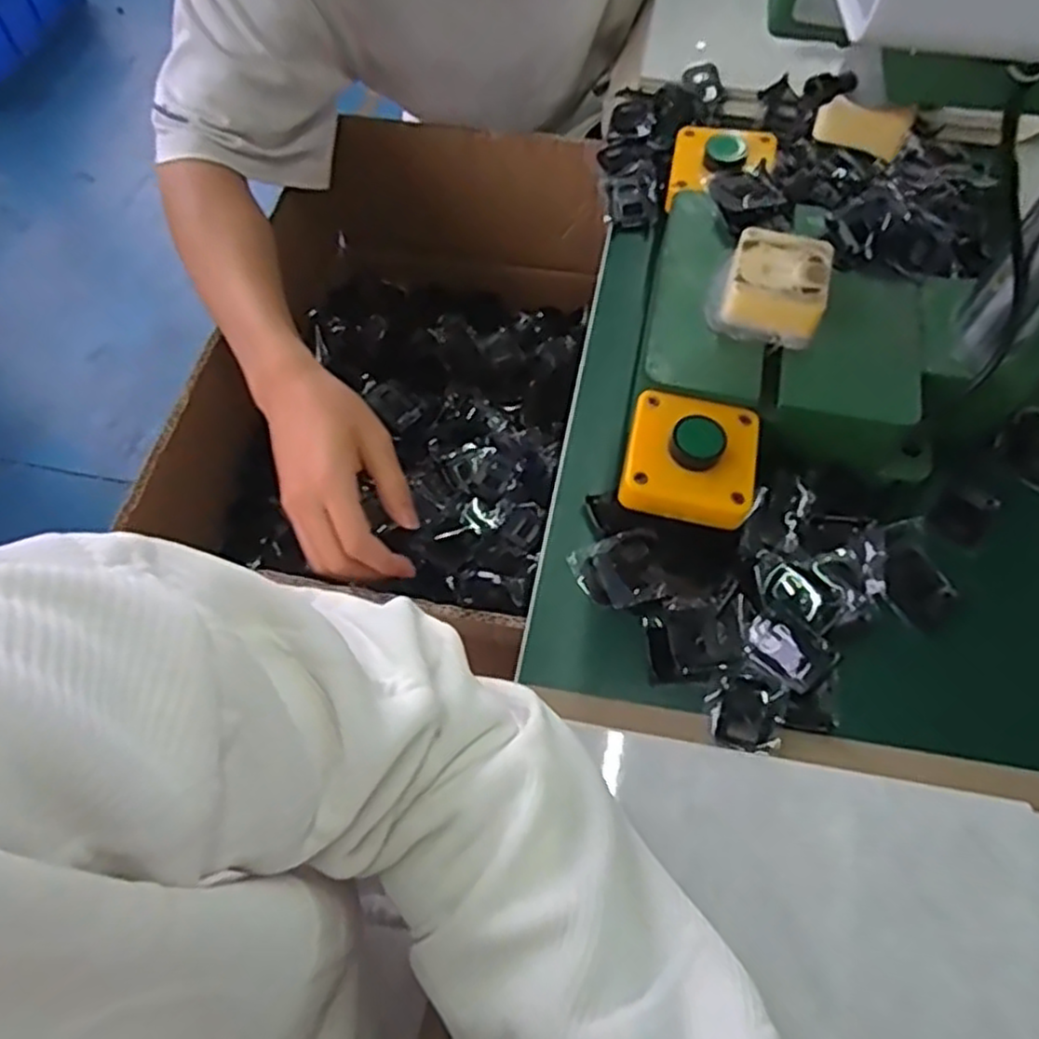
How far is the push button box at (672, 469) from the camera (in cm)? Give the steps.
Edges: (625, 449), (755, 476)
Physical size ≈ 7.4 cm
Size in pixels = √((755 − 625)² + (476 − 449)²) = 133 px
Focal length ≈ 740 px
Depth = focal length × physical size ÷ size in pixels = 740 × 7.4 ÷ 133 = 41.2 cm
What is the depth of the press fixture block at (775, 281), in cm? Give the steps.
Edges: (789, 233), (764, 341)
Physical size ≈ 6.4 cm
Size in pixels = √((789 − 764)² + (341 − 233)²) = 111 px
Depth = focal length × physical size ÷ size in pixels = 740 × 6.4 ÷ 111 = 42.7 cm
